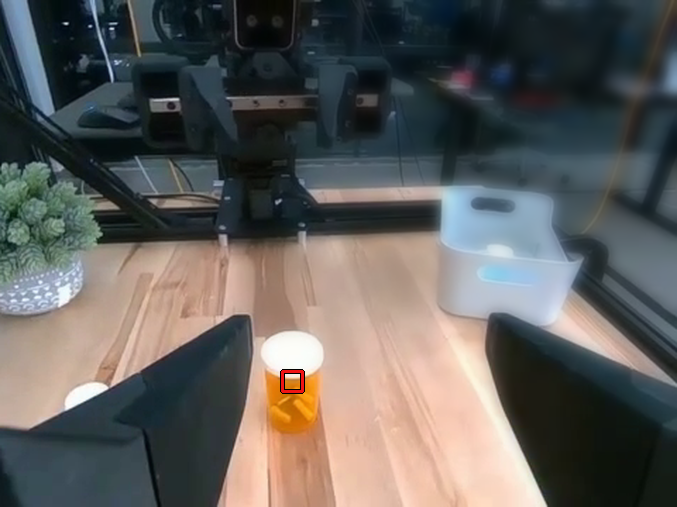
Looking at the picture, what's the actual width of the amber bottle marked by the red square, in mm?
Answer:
38mm.
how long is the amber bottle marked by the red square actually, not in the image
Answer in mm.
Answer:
77mm.
